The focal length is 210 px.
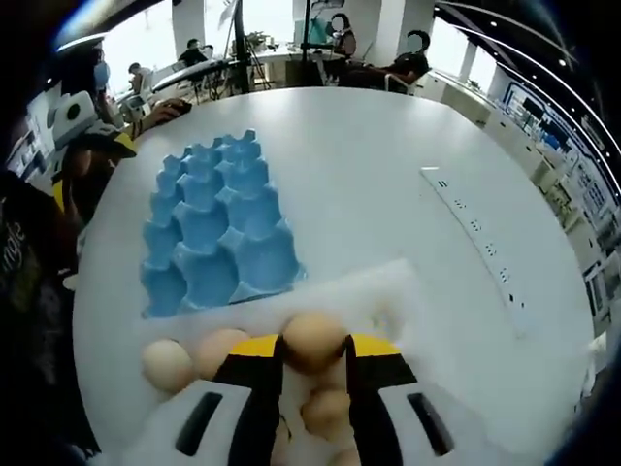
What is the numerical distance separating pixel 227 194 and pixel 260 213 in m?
0.037

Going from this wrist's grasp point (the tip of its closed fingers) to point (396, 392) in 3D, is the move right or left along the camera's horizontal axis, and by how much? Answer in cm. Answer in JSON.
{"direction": "right", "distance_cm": 1.7}

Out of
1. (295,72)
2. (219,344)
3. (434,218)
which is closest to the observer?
(219,344)

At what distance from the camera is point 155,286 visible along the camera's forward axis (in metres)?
0.135

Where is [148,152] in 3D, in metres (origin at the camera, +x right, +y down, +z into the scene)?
(-0.355, -0.190, 0.303)

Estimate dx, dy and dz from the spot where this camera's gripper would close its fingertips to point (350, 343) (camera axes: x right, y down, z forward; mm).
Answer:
(8, -1, -28)

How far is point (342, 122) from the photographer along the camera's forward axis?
0.356 metres

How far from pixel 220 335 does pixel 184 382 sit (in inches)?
1.76

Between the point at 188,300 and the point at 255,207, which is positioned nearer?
the point at 188,300

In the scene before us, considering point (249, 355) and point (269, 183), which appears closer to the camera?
point (249, 355)

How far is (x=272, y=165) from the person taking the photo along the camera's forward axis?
0.266 m

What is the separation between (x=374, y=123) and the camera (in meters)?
0.369

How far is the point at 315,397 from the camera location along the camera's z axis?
0.101 meters

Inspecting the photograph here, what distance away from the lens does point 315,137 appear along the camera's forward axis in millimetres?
315

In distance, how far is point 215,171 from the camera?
0.657 feet

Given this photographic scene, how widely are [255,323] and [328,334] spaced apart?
0.051 meters

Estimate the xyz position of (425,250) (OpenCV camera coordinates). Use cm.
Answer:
(12.5, 1.1, 20.5)

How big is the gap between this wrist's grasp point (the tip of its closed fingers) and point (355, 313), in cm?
2.0

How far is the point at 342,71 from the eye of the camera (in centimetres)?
148.0

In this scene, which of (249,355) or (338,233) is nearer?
(249,355)

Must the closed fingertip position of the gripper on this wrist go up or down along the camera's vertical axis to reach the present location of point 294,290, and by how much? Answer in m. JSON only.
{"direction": "up", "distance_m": 0.020}

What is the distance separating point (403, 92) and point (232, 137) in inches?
75.93

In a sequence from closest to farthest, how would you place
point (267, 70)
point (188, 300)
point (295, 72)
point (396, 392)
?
point (396, 392)
point (188, 300)
point (295, 72)
point (267, 70)

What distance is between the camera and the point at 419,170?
0.945 feet

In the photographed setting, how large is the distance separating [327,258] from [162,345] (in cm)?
16.1

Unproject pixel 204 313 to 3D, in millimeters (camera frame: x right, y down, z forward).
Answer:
(-80, 52, 127)

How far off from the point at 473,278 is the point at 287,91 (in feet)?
1.995
